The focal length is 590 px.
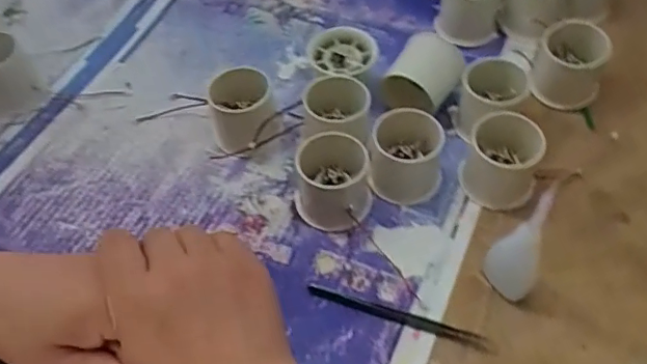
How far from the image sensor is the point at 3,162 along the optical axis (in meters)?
0.487

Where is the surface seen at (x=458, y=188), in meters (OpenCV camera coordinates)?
(0.104, 0.005, 0.456)

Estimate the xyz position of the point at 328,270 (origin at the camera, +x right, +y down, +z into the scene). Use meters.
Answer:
(0.004, 0.062, 0.418)

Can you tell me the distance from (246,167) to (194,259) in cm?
18.7

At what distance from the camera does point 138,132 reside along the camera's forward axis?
1.667 ft

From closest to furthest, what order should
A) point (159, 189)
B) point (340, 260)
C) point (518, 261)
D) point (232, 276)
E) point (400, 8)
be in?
point (232, 276) < point (518, 261) < point (340, 260) < point (159, 189) < point (400, 8)

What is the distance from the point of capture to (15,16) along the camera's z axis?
0.592 metres

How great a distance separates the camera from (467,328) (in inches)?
15.22

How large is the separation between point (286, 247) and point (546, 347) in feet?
0.616

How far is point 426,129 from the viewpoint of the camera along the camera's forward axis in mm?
451

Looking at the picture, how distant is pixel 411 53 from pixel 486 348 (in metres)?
0.239

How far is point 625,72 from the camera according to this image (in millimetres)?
514

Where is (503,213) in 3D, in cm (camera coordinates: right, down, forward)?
(13.5, 2.3, 44.3)

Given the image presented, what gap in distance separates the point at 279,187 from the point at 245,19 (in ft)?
0.672

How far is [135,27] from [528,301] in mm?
437

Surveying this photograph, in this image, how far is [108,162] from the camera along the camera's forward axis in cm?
48.6

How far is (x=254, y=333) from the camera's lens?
0.919 ft

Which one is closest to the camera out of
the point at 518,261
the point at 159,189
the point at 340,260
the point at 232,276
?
the point at 232,276

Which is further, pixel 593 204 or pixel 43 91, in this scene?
pixel 43 91

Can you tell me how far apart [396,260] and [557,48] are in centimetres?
22.4

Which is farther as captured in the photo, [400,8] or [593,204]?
[400,8]

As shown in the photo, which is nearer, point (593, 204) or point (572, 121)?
point (593, 204)

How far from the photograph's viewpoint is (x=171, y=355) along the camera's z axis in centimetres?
27.4
